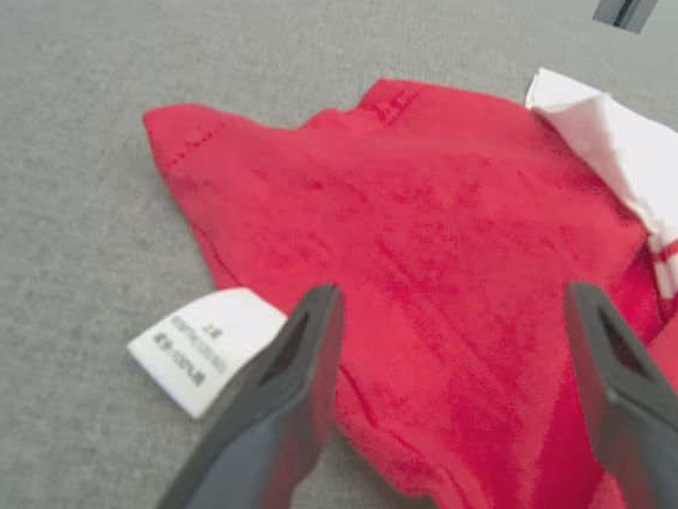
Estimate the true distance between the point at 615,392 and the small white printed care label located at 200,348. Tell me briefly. Just about 3.7in.
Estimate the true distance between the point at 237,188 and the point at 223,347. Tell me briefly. Just about 2.0in.
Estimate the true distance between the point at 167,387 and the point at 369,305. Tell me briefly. Just about 2.0in.
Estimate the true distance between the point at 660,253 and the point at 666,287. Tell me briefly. Just about 0.4in.
